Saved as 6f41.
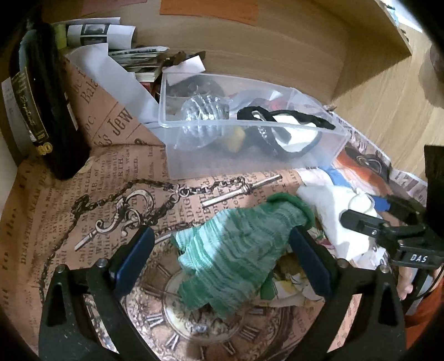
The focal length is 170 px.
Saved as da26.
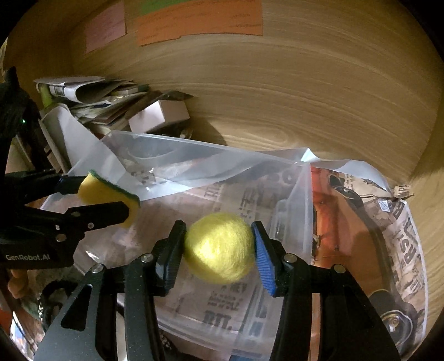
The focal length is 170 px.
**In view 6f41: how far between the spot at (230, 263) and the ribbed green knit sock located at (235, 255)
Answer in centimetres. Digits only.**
0.6

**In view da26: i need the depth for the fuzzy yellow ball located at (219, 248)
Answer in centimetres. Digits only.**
9.0

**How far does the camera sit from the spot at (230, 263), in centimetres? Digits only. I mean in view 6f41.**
9.5

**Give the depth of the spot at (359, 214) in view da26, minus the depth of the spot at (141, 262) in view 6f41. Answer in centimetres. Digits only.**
11.5

